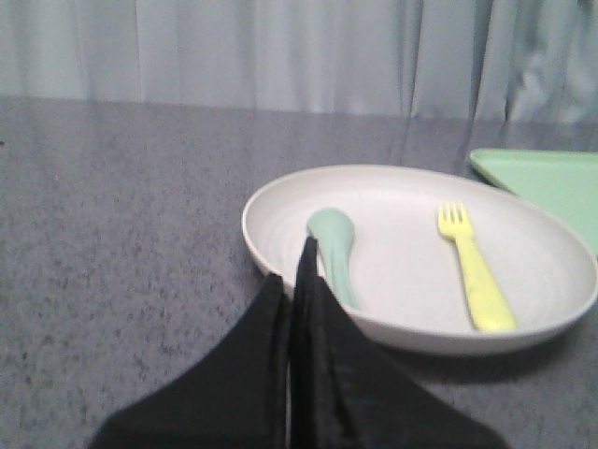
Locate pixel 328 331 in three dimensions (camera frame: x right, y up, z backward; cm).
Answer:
(0.6, -2.5, -8.8)

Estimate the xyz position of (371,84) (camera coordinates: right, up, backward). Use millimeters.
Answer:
(118, 195, -754)

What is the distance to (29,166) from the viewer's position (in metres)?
0.456

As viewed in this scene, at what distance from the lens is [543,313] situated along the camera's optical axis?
0.881 ft

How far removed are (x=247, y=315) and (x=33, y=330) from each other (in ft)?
0.630

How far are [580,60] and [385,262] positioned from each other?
652 mm

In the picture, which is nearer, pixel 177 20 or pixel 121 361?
pixel 121 361

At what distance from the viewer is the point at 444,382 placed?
22.1 cm

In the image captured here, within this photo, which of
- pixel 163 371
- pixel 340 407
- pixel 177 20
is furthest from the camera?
pixel 177 20

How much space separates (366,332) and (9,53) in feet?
2.419

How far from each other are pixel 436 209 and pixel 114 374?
0.279m

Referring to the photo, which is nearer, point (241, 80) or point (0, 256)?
point (0, 256)

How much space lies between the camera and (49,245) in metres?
0.317

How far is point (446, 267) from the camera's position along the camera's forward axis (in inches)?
12.60

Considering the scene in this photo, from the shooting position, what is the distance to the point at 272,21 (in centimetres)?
71.0

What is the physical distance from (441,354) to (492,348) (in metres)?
0.028

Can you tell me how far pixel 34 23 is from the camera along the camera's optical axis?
2.273ft

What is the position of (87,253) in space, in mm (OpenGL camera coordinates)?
(-142, -34, -309)

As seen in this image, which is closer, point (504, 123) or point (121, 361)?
point (121, 361)

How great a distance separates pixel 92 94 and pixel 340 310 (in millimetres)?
748

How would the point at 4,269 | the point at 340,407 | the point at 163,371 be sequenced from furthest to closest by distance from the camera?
the point at 4,269
the point at 163,371
the point at 340,407

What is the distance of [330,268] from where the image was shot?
0.967ft

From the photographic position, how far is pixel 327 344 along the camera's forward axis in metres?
0.083
